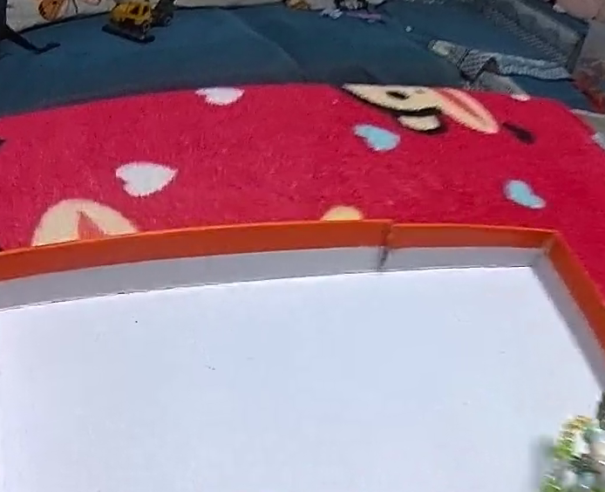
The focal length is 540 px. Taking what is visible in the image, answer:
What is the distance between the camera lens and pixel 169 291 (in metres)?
0.223

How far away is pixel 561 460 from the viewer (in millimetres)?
211

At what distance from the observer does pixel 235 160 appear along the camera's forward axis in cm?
31.0

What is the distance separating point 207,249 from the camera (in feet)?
0.729

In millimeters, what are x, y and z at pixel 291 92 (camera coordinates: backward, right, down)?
(-390, -7, -116)

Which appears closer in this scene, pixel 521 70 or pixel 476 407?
pixel 476 407

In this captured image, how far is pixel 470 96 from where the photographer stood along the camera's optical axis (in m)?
0.476

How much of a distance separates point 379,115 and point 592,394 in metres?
0.245

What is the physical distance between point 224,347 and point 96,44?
117.4 centimetres

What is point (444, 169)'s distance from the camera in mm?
359

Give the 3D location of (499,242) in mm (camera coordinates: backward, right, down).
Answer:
(-283, 108, -6)

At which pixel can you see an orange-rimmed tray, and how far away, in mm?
(261, 234), 228 mm

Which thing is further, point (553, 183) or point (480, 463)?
point (553, 183)

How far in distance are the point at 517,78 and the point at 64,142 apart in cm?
156.4

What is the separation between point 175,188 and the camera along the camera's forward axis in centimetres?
28.2

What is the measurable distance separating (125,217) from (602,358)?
260 mm

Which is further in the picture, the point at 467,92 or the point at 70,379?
the point at 467,92

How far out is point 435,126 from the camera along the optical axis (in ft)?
1.331
